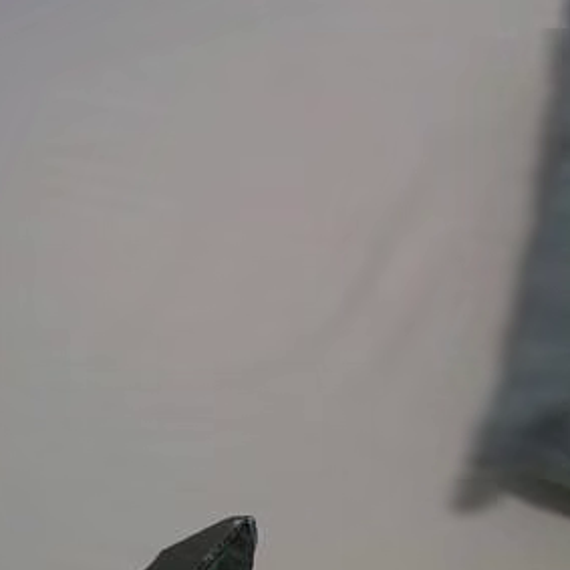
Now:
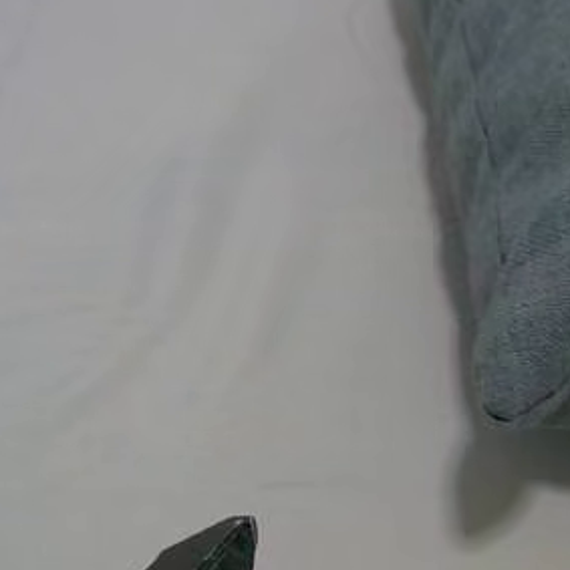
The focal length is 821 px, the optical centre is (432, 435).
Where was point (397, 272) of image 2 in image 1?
[480, 332]
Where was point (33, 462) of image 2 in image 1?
[251, 390]
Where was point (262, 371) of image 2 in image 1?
[384, 373]
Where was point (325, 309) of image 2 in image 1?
[431, 344]
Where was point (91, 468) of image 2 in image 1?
[280, 403]
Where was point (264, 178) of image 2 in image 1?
[422, 239]
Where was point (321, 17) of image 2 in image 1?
[498, 109]
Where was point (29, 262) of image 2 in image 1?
[268, 260]
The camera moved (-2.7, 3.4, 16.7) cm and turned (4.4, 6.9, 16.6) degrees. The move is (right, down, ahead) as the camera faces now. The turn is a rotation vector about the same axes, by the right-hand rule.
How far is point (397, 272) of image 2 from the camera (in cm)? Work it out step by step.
Match in image 1: (480, 332)
Lens distortion: small
Corrected for the turn = (480, 332) rotated by (-4.4, -6.9, -16.6) degrees = (360, 399)
Shift in y = 399 - 272 = 127 px
Pixels from centre = 399 - 435 = -36 px
Depth = (focal length * move down - pixels from centre * move ahead) / shift = (821 * 3.4 - (-36) * 16.7) / 127 = (2791.4 - (-601.2)) / 127 = 3392.6 / 127 = 26.7 cm
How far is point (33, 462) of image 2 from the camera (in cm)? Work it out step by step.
Match in image 1: (251, 390)
Lens distortion: small
Corrected for the turn = (251, 390) rotated by (-4.4, -6.9, -16.6) degrees = (149, 522)
Shift in x = 149 - 33 = 116 px
Pixels from centre = 149 - 432 = -283 px
Depth = (focal length * move right - pixels from centre * move ahead) / shift = (821 * (-2.7) - (-283) * 16.7) / 116 = (-2216.7 - (-4726.1)) / 116 = 2509.4 / 116 = 21.6 cm
